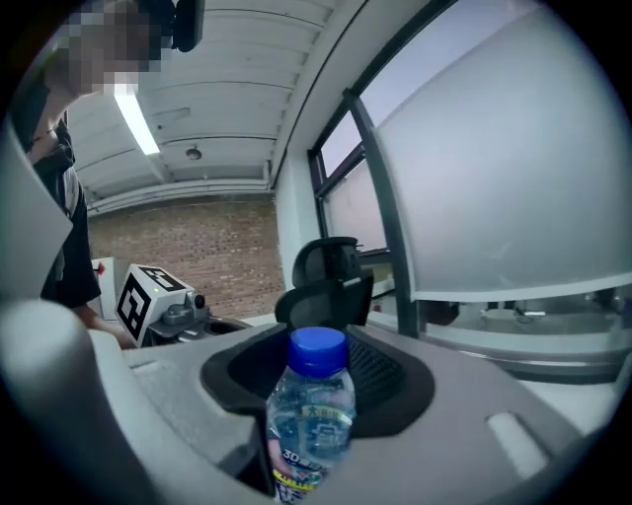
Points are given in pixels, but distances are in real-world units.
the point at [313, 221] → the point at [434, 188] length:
1.24 meters
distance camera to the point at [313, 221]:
1.69 meters
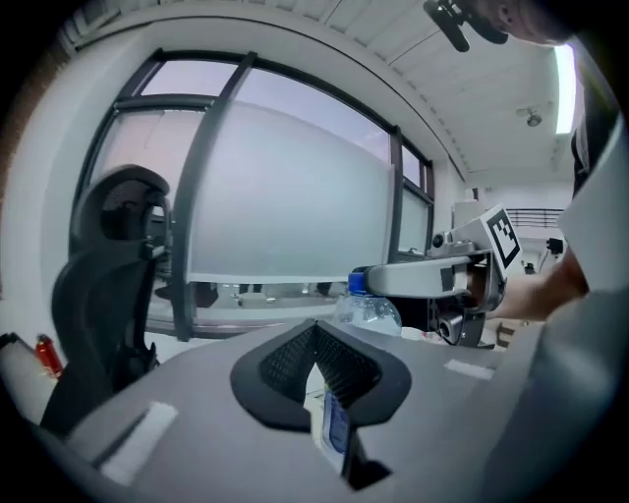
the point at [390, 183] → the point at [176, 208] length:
1.82 meters
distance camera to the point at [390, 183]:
1.41 meters
